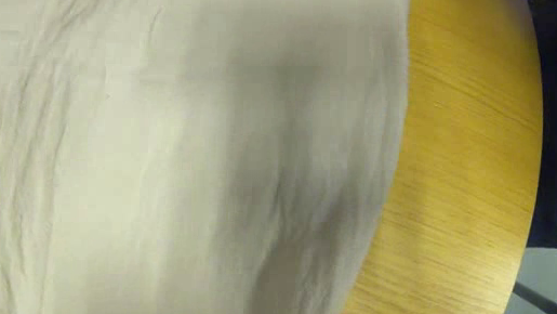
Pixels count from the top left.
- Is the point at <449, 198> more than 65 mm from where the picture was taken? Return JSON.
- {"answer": true}
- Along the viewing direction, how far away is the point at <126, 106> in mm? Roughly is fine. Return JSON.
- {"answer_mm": 152}
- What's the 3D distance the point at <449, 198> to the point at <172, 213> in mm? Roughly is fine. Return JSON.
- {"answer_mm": 128}
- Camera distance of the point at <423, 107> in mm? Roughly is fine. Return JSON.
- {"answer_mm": 160}
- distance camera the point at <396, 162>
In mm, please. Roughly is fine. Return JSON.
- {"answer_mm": 153}
